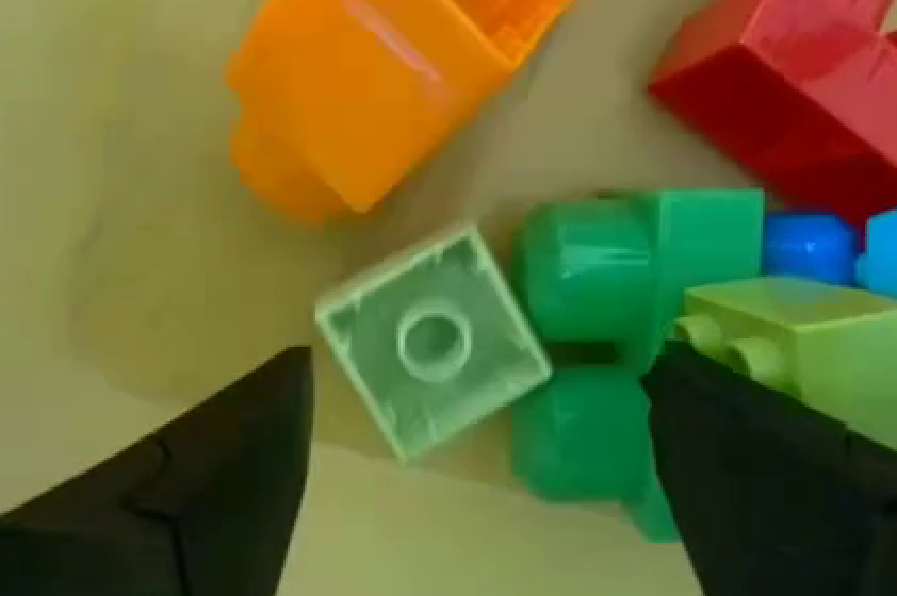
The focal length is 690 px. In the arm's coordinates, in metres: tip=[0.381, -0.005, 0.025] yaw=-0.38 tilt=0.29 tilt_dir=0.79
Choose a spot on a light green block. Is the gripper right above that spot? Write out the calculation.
Light green block: pixel (431, 341)
Spot straight below the gripper: (463, 354)
Offset right in the image: about -0.005 m
Offset up in the image: about 0.002 m
Image right, in the arm's axes = (cos(yaw), sin(yaw)) = (cos(-0.38), sin(-0.38)) = (0.929, -0.371)
Image up, in the arm's axes = (-sin(yaw), cos(yaw)) = (0.371, 0.929)
Move = offset right * image right + offset up * image up = -0.005 * (0.929, -0.371) + 0.002 * (0.371, 0.929) = (-0.004, 0.004) m
Target = tip + move = (0.381, -0.005) + (-0.004, 0.004) = (0.377, -0.001) m
Length of the move = sqrt((-0.004)^2 + 0.004^2) = 0.006 m
Lined up (within 0.02 m)? 0.006 < 0.02, so yes
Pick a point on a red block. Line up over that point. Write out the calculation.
Red block: pixel (825, 64)
Spot straight below the gripper: (463, 354)
Offset right in the image: about 0.062 m
Offset up in the image: about 0.050 m
Image right, in the arm's axes = (cos(yaw), sin(yaw)) = (cos(-0.38), sin(-0.38)) = (0.929, -0.371)
Image up, in the arm's axes = (-sin(yaw), cos(yaw)) = (0.371, 0.929)
Move = offset right * image right + offset up * image up = 0.062 * (0.929, -0.371) + 0.050 * (0.371, 0.929) = (0.076, 0.023) m
Target = tip + move = (0.381, -0.005) + (0.076, 0.023) = (0.457, 0.018) m
Length of the move = sqrt(0.076^2 + 0.023^2) = 0.079 m
Lined up before the move (within 0.02 m)? 0.079 >= 0.02, so no
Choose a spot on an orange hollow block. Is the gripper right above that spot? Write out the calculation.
Orange hollow block: pixel (410, 20)
Spot straight below the gripper: (463, 354)
Offset right in the image: about -0.012 m
Offset up in the image: about 0.050 m
Image right, in the arm's axes = (cos(yaw), sin(yaw)) = (cos(-0.38), sin(-0.38)) = (0.929, -0.371)
Image up, in the arm's axes = (-sin(yaw), cos(yaw)) = (0.371, 0.929)
Move = offset right * image right + offset up * image up = -0.012 * (0.929, -0.371) + 0.050 * (0.371, 0.929) = (0.007, 0.051) m
Target = tip + move = (0.381, -0.005) + (0.007, 0.051) = (0.388, 0.046) m
Length of the move = sqrt(0.007^2 + 0.051^2) = 0.051 m
Lined up (within 0.02 m)? 0.051 >= 0.02, so no
